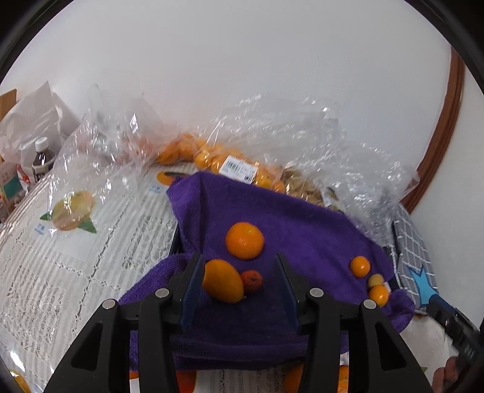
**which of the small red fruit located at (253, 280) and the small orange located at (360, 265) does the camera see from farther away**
The small orange

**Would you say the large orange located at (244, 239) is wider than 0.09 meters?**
Nope

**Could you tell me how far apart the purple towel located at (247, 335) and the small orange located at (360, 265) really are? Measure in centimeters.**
19.1 centimeters

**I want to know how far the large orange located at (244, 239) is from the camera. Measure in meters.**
0.184 meters

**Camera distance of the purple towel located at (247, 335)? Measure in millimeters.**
133 millimeters

